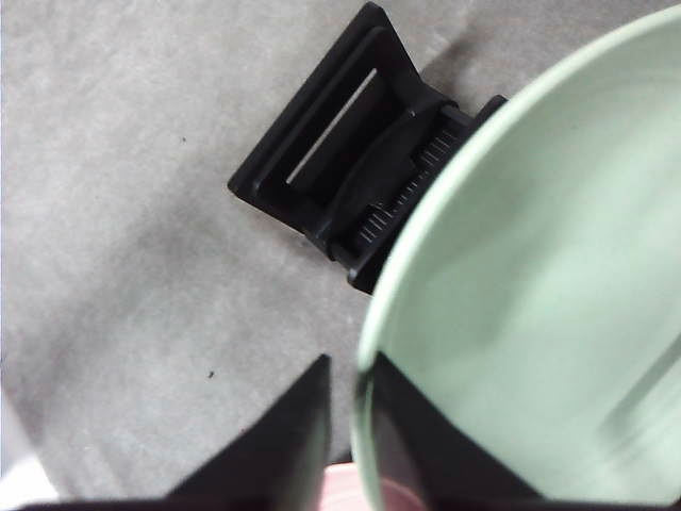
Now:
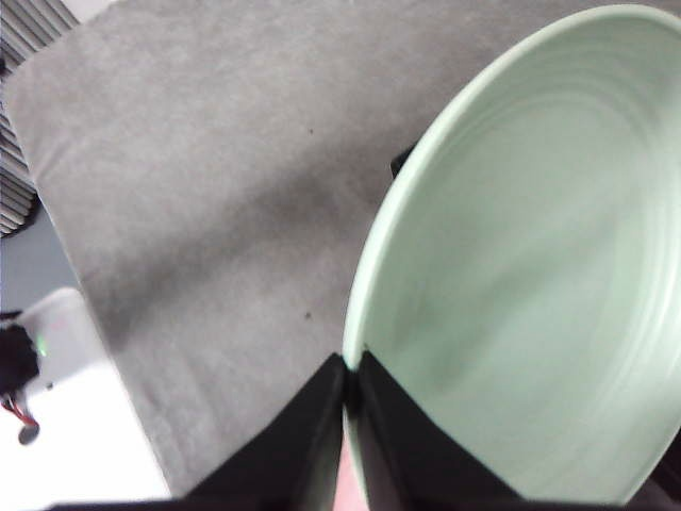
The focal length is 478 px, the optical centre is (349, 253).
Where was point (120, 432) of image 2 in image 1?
out of view
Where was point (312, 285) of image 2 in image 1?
[210, 336]
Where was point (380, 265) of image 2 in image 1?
moved
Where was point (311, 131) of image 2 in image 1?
[183, 139]
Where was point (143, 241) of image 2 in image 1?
[40, 312]
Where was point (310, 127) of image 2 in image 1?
[181, 134]
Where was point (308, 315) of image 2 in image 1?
[211, 374]
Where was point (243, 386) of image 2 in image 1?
[158, 471]
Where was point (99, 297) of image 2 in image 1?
[12, 385]
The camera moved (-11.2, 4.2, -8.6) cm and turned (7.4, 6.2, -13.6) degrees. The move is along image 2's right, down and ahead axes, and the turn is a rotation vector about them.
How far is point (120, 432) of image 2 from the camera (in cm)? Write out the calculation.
Match in image 1: out of view, so can't triangulate
Estimated depth: about 37.6 cm
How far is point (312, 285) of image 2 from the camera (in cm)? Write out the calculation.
Match in image 1: (210, 336)
Lens distortion: small
With the camera's turn undone = (210, 336) rotated by (-7.4, -6.2, 13.6) degrees = (123, 361)
Parallax in x = 123 - 312 = -189 px
Pixels from centre = 123 - 349 = -226 px
Depth = (focal length * move right - pixels from centre * move ahead) / parallax = (478 * (-11.2) - (-226) * (-8.6)) / (-189) = (-5353.6 - 1943.6) / (-189) = -7297.2 / (-189) = 38.6 cm
